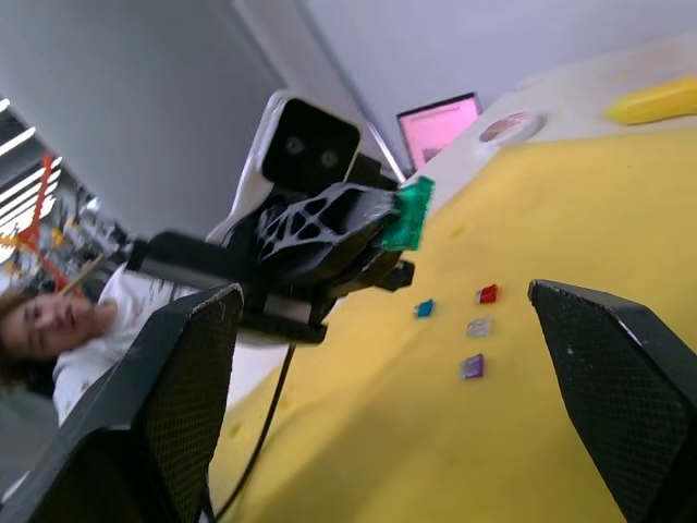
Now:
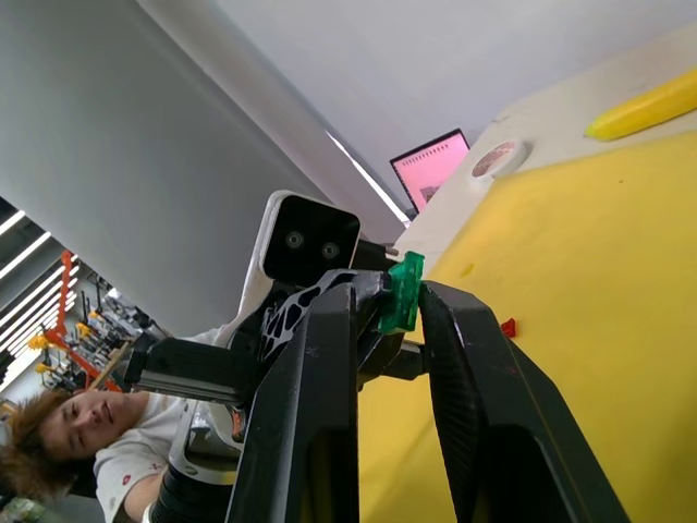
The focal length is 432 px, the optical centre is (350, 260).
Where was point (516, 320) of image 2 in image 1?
[499, 286]
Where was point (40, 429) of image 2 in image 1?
[1, 325]
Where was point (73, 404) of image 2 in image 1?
[36, 306]
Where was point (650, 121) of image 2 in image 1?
[672, 111]
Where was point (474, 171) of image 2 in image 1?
[481, 136]
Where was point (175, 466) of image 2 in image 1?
hidden
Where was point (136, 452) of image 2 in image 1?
[98, 363]
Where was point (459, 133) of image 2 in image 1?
[472, 97]
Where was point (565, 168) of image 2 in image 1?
[576, 146]
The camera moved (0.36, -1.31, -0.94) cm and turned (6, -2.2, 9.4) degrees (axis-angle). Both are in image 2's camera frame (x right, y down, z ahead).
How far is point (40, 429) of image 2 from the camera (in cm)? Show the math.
In image 1: (1, 325)
Lens distortion: small
Without the rotation = (1, 325) rotated by (-6, 2.2, -9.4) degrees = (37, 425)
Shift in y = 425 − 429 = -4 px, too small to triangulate
Depth by eye ≈ 93.7 cm
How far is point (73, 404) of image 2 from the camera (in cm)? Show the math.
In image 1: (36, 306)
Lens distortion: small
Without the rotation = (36, 306) rotated by (-6, 2.2, -9.4) degrees = (69, 400)
Shift in x = 69 − 73 = -4 px, too small to triangulate
Depth by eye ≈ 96.2 cm
